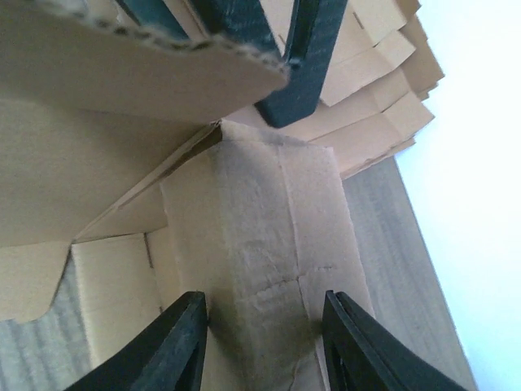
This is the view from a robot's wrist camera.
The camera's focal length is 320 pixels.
The distance separating the cardboard at 264,273 from the fingertips is 14 mm.
